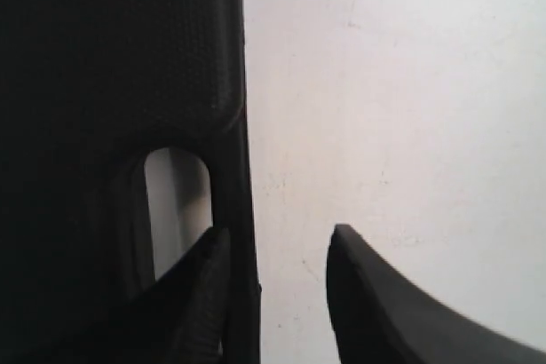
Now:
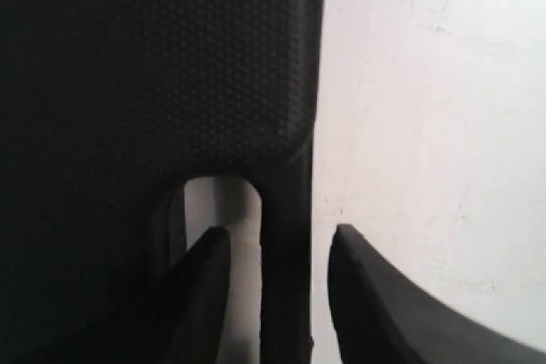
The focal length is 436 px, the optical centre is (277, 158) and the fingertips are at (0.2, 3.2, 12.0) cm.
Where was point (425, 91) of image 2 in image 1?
[343, 77]
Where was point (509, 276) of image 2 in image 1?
[429, 230]
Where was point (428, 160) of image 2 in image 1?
[351, 135]
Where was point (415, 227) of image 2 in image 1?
[347, 194]
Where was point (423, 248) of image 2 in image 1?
[354, 211]
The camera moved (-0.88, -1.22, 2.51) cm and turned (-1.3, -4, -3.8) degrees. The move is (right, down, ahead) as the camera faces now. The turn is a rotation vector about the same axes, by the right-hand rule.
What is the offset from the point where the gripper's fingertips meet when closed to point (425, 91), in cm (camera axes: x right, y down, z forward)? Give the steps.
Same point in image 1: (343, 77)
Lens distortion: small
Without the rotation = (343, 77) rotated by (1.3, 4, 3.8) degrees = (381, 71)
Disparity in x = 381 - 425 = -44 px
Pixels from centre = 381 - 277 = 104 px
Depth = (focal length · move right - pixels from centre · move ahead) / disparity = (436 · (-0.88) - 104 · 2.51) / (-44) = (-383.68 - 261.04) / (-44) = -644.72 / (-44) = 14.7 cm
Right of the camera = (x - centre x) · depth / focal length = (425 - 277) · 14.7 / 436 = 5.0 cm
Down from the camera = (y - centre y) · depth / focal length = (91 - 158) · 14.7 / 436 = -2.3 cm
From the fingertips = (right, down, depth) - fingertips = (5.0, -2.3, 14.7) - (0.2, 3.2, 12.0) = (4.8, -5.5, 2.7) cm
Between the fingers? no
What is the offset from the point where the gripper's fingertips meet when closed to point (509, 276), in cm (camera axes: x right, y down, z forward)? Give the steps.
Same point in image 1: (429, 230)
Lens distortion: small
Without the rotation = (429, 230) rotated by (1.3, 4, 3.8) degrees = (458, 233)
Disparity in x = 458 - 509 = -51 px
Pixels from centre = 458 - 277 = 181 px
Depth = (focal length · move right - pixels from centre · move ahead) / disparity = (436 · (-0.88) - 181 · 2.51) / (-51) = (-383.68 - 454.31) / (-51) = -837.99 / (-51) = 16.4 cm
Right of the camera = (x - centre x) · depth / focal length = (509 - 277) · 16.4 / 436 = 8.7 cm
Down from the camera = (y - centre y) · depth / focal length = (276 - 158) · 16.4 / 436 = 4.4 cm
From the fingertips = (right, down, depth) - fingertips = (8.7, 4.4, 16.4) - (0.2, 3.2, 12.0) = (8.5, 1.2, 4.4) cm
Between the fingers? no
